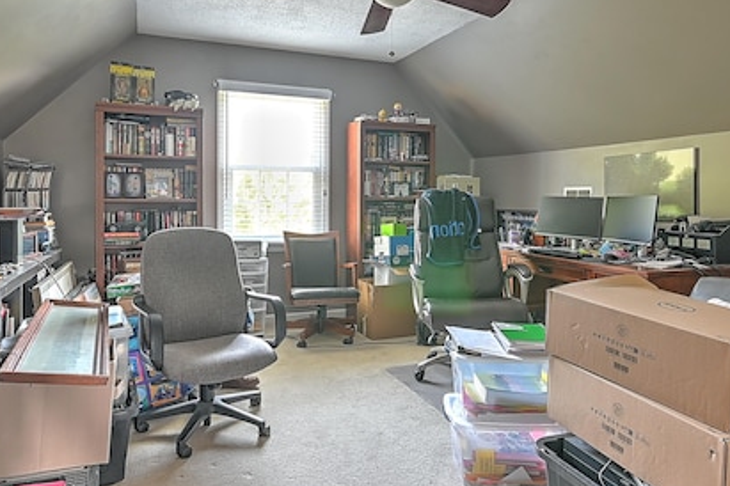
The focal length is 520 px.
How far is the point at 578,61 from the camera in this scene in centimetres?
360

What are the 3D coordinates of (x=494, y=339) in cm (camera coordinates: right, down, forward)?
(61, 45, 250)

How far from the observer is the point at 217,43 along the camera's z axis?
442cm

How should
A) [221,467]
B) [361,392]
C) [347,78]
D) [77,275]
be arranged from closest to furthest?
[221,467]
[361,392]
[77,275]
[347,78]

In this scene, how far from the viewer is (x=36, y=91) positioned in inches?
137

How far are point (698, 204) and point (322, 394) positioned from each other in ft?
9.31

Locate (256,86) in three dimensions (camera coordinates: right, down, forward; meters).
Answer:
(-0.98, -1.43, 4.55)

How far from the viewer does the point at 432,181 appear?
5.10m

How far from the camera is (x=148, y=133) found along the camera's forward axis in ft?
13.4

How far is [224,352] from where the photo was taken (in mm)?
2473

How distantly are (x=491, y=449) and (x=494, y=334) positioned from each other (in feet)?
1.84

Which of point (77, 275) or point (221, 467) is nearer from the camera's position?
point (221, 467)

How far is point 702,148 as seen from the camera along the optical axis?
11.6 feet

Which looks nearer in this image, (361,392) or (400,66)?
(361,392)

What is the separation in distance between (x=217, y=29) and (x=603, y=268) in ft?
11.1

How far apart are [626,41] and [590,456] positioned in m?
2.64

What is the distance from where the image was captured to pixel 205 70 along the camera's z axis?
4417 millimetres

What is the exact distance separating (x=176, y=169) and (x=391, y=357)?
2.33 m

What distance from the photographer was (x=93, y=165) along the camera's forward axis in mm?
4131

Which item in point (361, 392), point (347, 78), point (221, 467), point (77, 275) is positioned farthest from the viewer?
point (347, 78)

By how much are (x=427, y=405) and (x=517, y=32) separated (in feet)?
8.67

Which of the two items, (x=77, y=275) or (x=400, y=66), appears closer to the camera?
(x=77, y=275)

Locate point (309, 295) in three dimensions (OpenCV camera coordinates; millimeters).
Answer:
(-448, 407, 4206)
